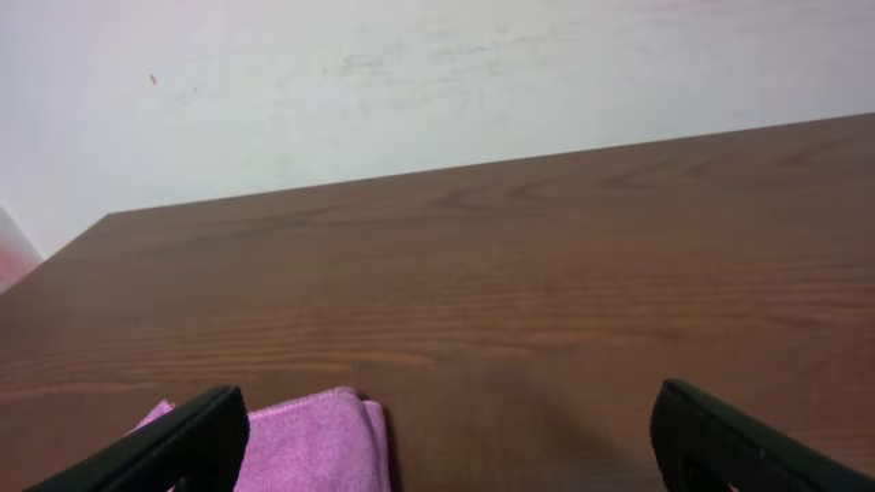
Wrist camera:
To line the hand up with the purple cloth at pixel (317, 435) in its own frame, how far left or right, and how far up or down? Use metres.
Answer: The gripper should go 0.068 m left and 0.130 m down.
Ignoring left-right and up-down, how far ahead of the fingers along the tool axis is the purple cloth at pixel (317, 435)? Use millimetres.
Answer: 104 mm in the pointing direction.
